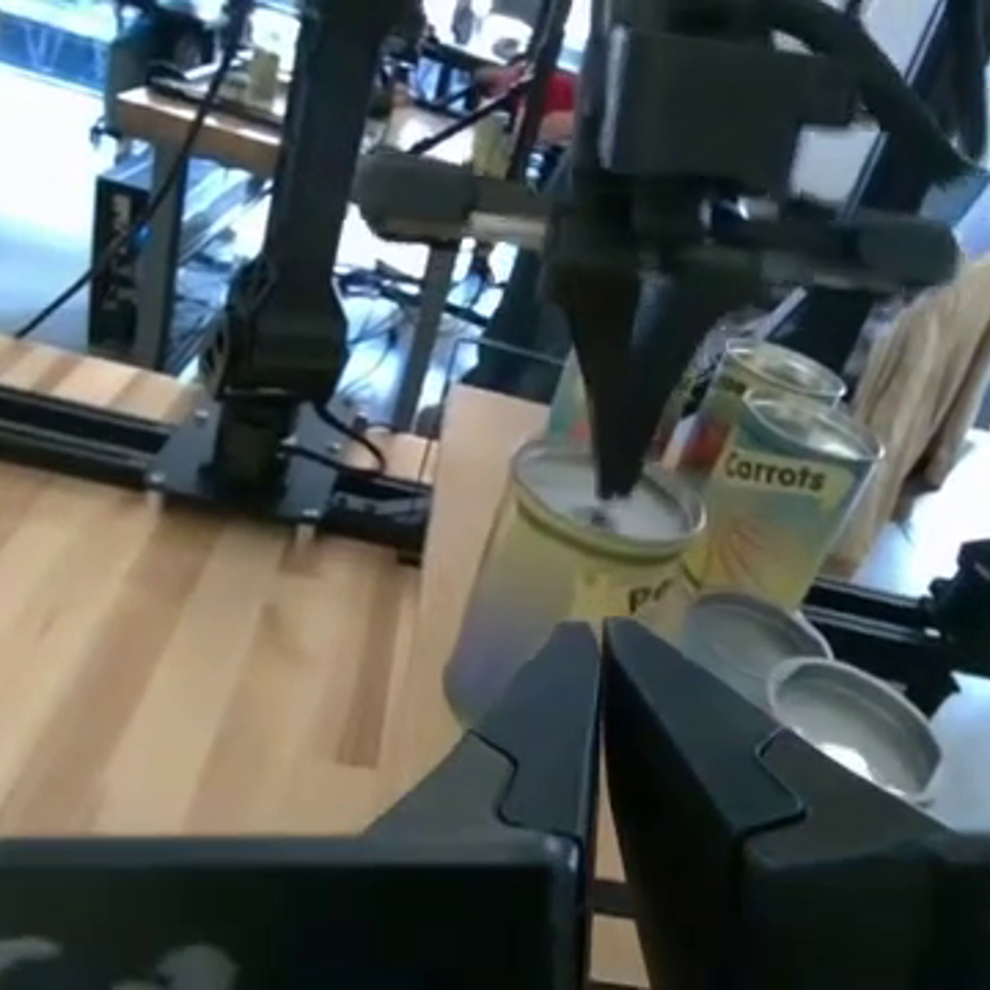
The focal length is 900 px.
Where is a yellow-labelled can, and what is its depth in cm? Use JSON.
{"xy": [796, 463], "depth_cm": 39.2}
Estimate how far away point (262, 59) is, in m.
1.892
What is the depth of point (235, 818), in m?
0.436
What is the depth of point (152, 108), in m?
1.705
